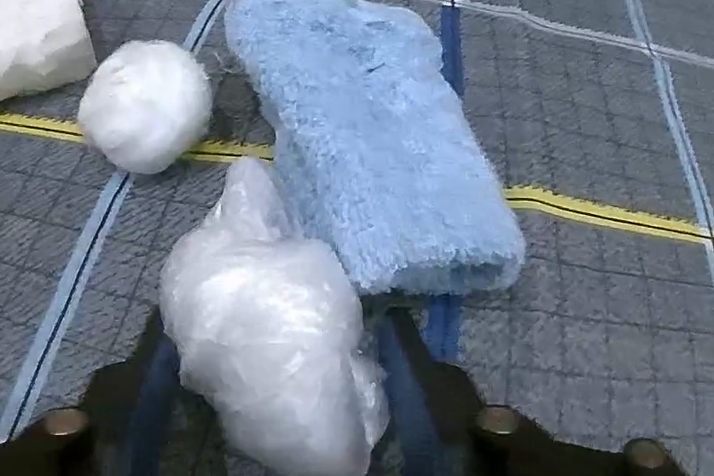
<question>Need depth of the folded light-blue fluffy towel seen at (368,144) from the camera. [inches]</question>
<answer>4.8</answer>
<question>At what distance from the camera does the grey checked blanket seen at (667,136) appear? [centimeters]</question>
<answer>17.0</answer>
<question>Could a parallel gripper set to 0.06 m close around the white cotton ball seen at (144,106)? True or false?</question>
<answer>true</answer>
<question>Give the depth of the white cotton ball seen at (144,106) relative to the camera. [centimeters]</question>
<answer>15.0</answer>
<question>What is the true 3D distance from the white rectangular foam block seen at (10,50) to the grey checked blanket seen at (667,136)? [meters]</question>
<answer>0.262</answer>
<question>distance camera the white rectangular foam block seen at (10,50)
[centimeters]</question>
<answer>17.7</answer>
